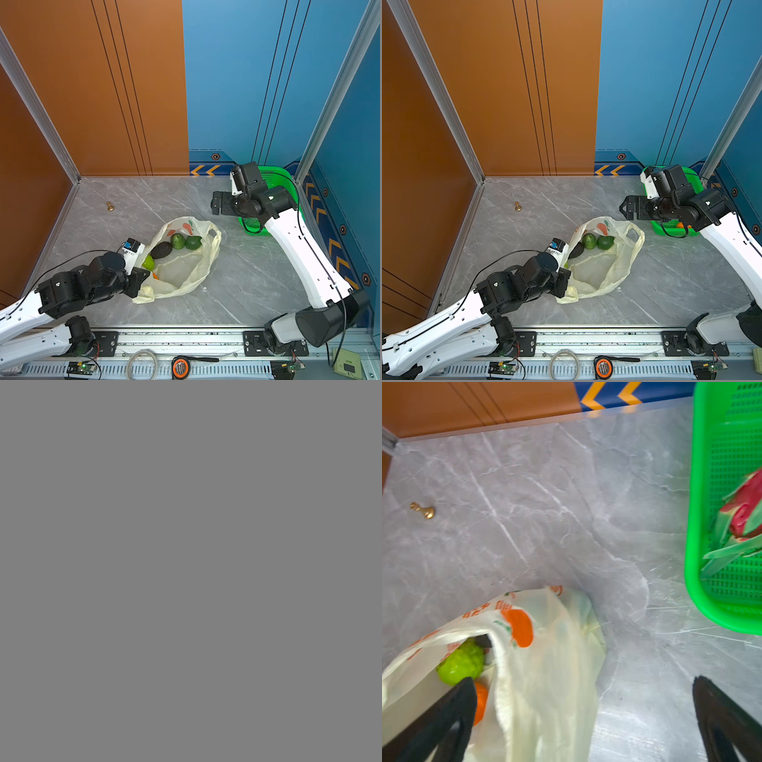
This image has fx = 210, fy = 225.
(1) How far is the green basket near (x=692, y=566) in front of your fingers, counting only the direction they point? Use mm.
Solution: About 179 mm.
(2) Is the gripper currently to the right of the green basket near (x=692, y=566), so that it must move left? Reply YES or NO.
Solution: NO.
